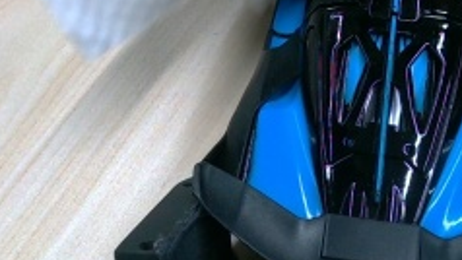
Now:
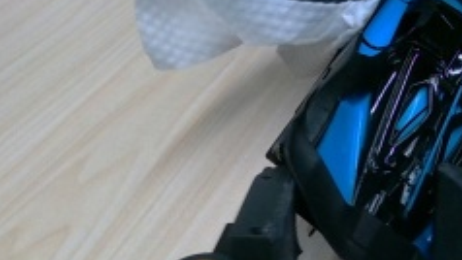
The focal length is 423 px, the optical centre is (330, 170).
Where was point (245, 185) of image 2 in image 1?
[176, 129]
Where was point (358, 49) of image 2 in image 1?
moved
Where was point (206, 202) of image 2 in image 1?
[121, 152]
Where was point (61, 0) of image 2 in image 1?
out of view
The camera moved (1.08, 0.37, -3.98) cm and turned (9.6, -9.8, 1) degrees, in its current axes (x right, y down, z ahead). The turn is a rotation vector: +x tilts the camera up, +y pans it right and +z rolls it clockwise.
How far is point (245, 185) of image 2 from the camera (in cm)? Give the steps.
Same point in image 1: (176, 129)
Lens distortion: small
Corrected for the turn = (176, 129) rotated by (-9.6, 9.8, -1) degrees = (254, 202)
Shift in y = 202 − 185 = 17 px
Pixels from centre = 202 − 170 = 32 px
Depth = (focal length × move down − pixels from centre × move ahead) ÷ shift = (423 × 0.37 − 32 × (-3.98)) ÷ 17 = (156.51 − (-127.36)) ÷ 17 = 283.87 ÷ 17 = 16.7 cm
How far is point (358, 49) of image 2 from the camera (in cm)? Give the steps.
Same point in image 1: it moved, so can't triangulate
Depth by eye ≈ 10.4 cm
